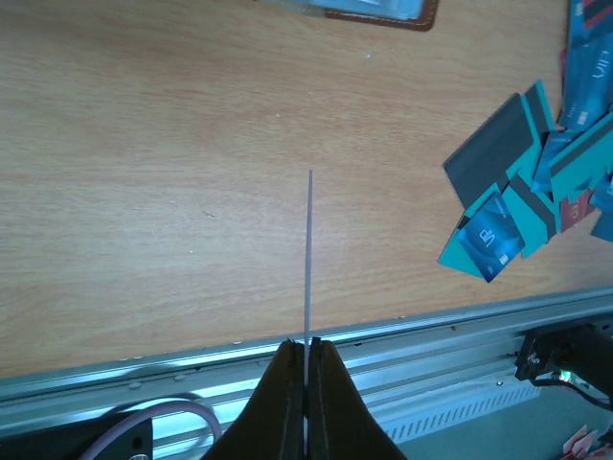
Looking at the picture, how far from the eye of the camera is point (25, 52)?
16.4 centimetres

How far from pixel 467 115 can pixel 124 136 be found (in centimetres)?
23.6

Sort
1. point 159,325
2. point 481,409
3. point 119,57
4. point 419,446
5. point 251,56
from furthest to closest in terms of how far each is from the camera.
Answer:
point 481,409
point 419,446
point 159,325
point 251,56
point 119,57

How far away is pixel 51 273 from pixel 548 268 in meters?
0.454

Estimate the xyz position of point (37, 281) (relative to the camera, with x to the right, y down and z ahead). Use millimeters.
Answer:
(-143, 29, 200)

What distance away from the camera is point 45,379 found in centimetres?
22.3

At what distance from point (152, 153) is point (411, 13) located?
153mm

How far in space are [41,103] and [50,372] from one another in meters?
0.155

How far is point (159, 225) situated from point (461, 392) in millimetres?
380

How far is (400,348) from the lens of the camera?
350 millimetres

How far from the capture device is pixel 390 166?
0.267 metres

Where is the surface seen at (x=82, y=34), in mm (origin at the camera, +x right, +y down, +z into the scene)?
(-101, -88, 170)

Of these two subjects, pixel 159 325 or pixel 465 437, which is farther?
pixel 465 437

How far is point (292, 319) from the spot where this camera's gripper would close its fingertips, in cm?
19.2

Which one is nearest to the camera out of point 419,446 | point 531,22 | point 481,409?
point 531,22

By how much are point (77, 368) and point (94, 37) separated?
0.188m

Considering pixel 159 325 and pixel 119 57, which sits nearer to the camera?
pixel 119 57

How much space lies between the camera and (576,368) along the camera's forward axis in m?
0.451

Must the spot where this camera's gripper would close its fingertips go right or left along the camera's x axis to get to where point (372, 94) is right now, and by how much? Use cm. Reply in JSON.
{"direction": "right", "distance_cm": 4.3}

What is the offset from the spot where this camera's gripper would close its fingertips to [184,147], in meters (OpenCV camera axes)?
(-0.066, -0.078, 0.110)

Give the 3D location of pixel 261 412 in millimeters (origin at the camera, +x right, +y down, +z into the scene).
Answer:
(-7, 30, 61)

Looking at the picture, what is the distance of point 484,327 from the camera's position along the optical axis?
15.59 inches

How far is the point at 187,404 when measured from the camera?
0.262 meters

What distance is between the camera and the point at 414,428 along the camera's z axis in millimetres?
406

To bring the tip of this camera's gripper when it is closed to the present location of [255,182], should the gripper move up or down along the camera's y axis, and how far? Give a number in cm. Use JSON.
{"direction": "up", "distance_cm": 6.1}

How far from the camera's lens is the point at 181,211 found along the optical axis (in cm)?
21.8
